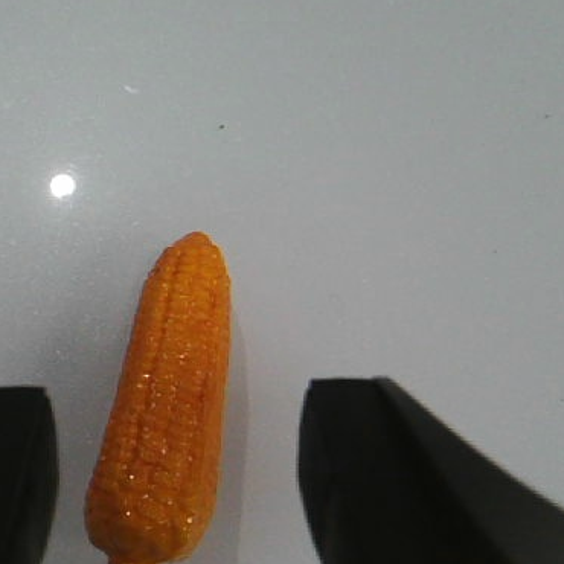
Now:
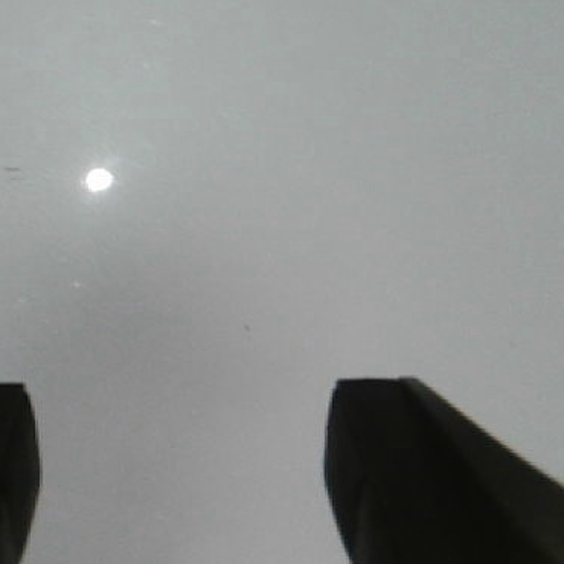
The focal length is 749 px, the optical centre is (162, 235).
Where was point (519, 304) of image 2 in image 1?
[546, 71]
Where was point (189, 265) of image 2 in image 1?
[145, 64]
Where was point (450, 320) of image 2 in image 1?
[466, 95]
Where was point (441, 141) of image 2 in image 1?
out of view
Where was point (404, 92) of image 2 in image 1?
out of view
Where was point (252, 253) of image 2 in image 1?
[220, 45]
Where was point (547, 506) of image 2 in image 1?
on the gripper
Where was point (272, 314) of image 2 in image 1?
[249, 107]
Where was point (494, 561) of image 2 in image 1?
on the gripper
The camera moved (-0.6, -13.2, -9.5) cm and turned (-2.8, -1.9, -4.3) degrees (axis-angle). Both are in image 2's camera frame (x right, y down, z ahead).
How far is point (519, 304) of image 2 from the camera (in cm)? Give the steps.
Match in image 1: (546, 71)
Lens distortion: small
Without the rotation = (546, 71) rotated by (2.8, 1.9, 4.3) degrees = (595, 60)
Shift in y = 60 - 304 = -244 px
Pixels from centre = 60 - 235 = -175 px
Depth = (focal length * move down - pixels from centre * move ahead) / shift = (749 * (-13.2) - (-175) * (-9.5)) / (-244) = (-9886.8 - 1662.5) / (-244) = -11549.3 / (-244) = 47.3 cm
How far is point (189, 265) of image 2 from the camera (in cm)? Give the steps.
Match in image 1: (145, 64)
Lens distortion: small
Without the rotation = (145, 64) rotated by (2.8, 1.9, 4.3) degrees = (184, 25)
Shift in y = 25 - 265 = -240 px
Pixels from centre = 25 - 235 = -210 px
Depth = (focal length * move down - pixels from centre * move ahead) / shift = (749 * (-13.2) - (-210) * (-9.5)) / (-240) = (-9886.8 - 1995) / (-240) = -11881.8 / (-240) = 49.5 cm
